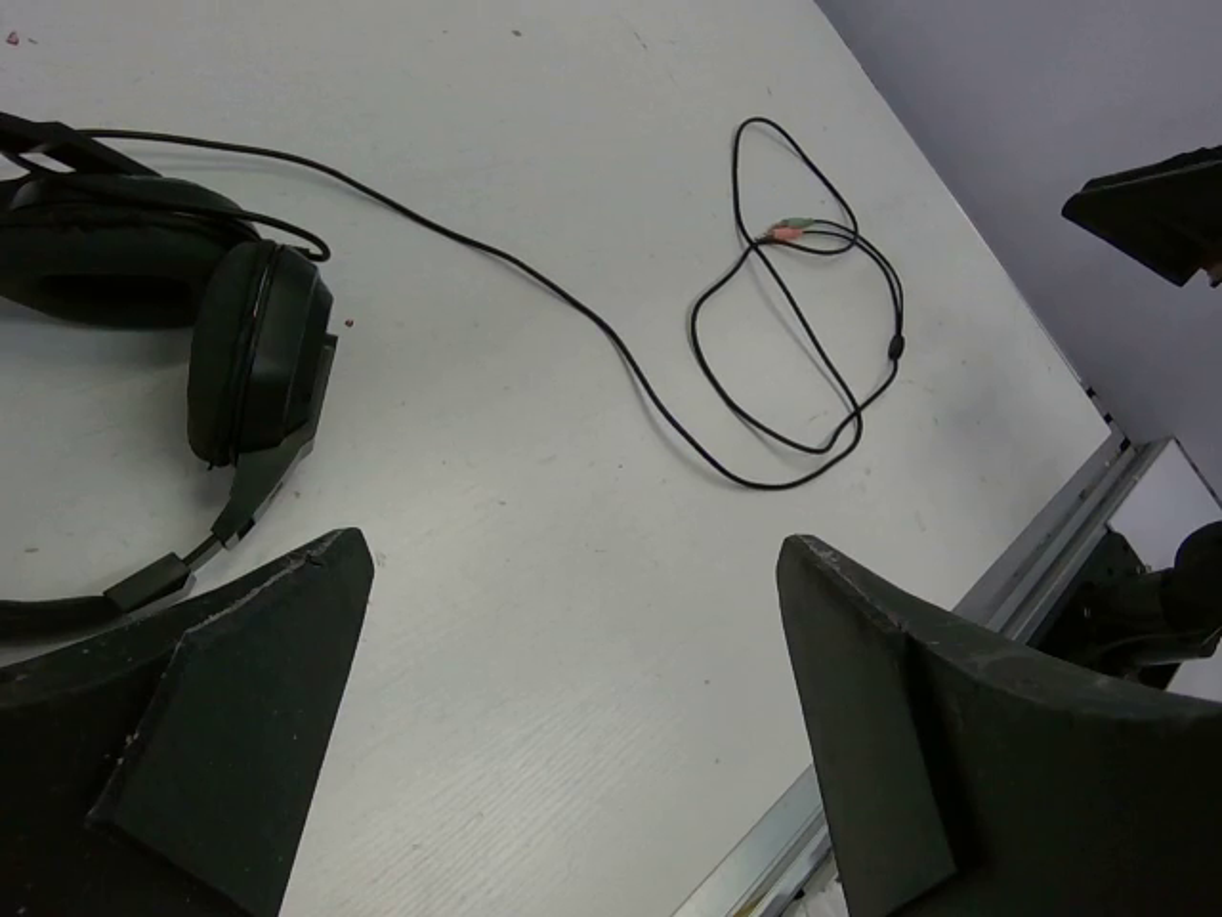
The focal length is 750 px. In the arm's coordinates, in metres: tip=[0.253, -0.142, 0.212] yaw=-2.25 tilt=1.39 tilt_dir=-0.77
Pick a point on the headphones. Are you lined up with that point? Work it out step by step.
Headphones: at (111, 243)
Where the gripper would land if lowered straight down: (362, 701)
Offset right in the image ~ -0.122 m
Offset up in the image ~ 0.133 m
Image right, in the arm's axes = (cos(yaw), sin(yaw)) = (cos(-2.25), sin(-2.25)) = (-0.628, -0.778)
Image up, in the arm's axes = (-sin(yaw), cos(yaw)) = (0.778, -0.628)
Move = offset right * image right + offset up * image up = -0.122 * (-0.628, -0.778) + 0.133 * (0.778, -0.628) = (0.180, 0.011) m
New position = tip + move = (0.253, -0.142) + (0.180, 0.011) = (0.433, -0.131) m
Distance to move = sqrt(0.180**2 + 0.011**2) = 0.180 m
Lined up (within 0.02 m)? 0.180 >= 0.02, so no
